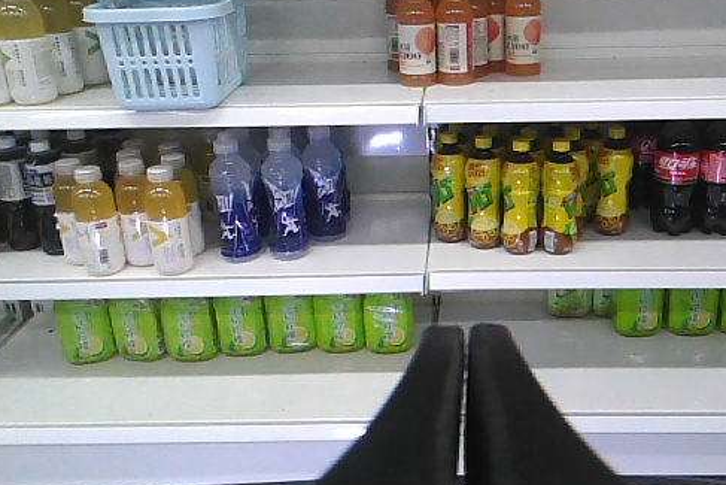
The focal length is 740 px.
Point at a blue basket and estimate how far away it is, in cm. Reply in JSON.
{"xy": [164, 45], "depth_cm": 108.3}
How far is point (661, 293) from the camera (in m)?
1.31
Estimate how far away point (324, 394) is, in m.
1.22
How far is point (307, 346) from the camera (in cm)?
131.6
